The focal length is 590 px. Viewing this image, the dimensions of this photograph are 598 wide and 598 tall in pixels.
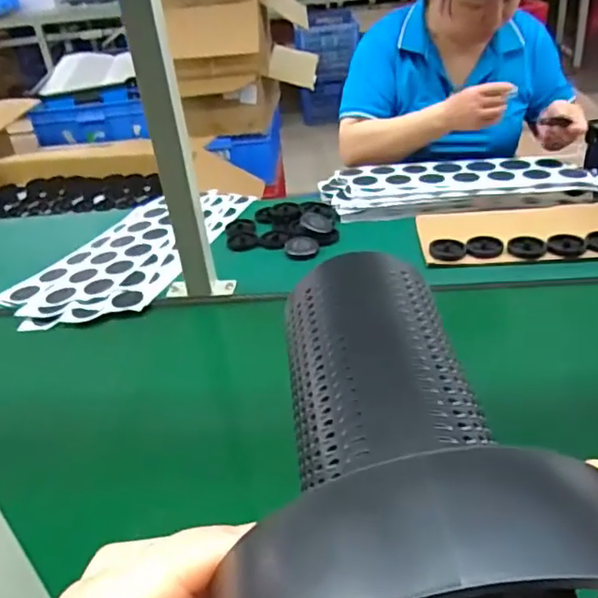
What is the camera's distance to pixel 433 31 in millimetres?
1063

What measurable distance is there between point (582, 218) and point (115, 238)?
2.441 feet

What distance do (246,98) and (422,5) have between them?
102.8cm

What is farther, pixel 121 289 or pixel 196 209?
pixel 121 289

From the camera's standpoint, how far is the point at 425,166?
1.034 m

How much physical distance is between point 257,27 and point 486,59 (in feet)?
3.308

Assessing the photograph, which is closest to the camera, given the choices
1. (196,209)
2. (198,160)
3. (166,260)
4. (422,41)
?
(196,209)

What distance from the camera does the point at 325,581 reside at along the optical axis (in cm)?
10.9

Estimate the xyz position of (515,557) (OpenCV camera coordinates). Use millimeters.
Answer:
(39, 47, 107)

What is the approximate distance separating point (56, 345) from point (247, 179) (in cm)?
72.6

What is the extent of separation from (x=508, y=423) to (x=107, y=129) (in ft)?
5.690

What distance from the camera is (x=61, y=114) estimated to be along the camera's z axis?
2041 millimetres

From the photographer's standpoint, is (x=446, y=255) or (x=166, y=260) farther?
(x=166, y=260)

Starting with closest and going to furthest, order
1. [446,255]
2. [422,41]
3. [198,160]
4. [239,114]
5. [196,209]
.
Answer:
[196,209], [446,255], [422,41], [198,160], [239,114]

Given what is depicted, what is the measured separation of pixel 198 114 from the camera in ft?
6.513

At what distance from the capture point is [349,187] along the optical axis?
1.010 meters

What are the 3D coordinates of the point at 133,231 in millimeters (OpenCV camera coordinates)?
(-286, -116, 1019)

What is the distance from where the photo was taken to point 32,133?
2.023m

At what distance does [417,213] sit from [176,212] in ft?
1.390

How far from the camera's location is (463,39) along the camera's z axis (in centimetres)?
101.7

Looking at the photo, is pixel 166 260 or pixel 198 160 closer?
pixel 166 260

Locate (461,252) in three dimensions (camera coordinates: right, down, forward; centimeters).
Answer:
(23.5, -6.8, 85.5)

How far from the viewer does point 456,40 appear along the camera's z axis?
1.018 meters
